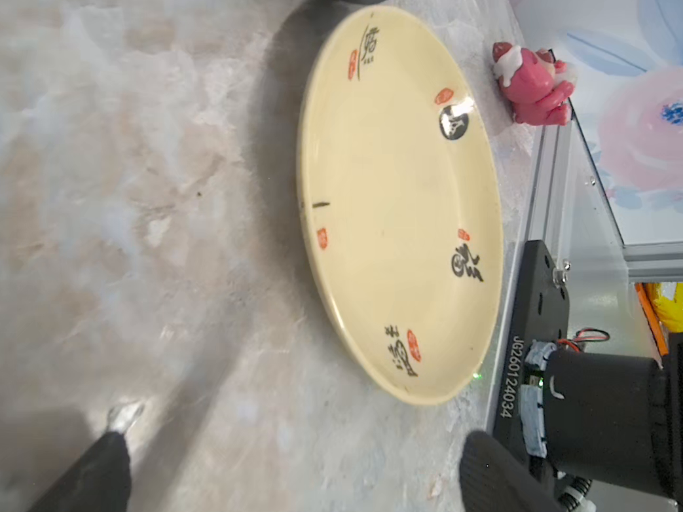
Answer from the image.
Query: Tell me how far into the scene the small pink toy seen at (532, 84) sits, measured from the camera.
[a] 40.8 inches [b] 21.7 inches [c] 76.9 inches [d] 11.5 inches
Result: d
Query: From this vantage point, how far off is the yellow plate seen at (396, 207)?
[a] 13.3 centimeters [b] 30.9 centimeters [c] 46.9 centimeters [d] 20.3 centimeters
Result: d
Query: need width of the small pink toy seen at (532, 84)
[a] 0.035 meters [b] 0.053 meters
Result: b
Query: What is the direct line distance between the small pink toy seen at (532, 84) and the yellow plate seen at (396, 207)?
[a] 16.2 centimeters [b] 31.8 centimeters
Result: a
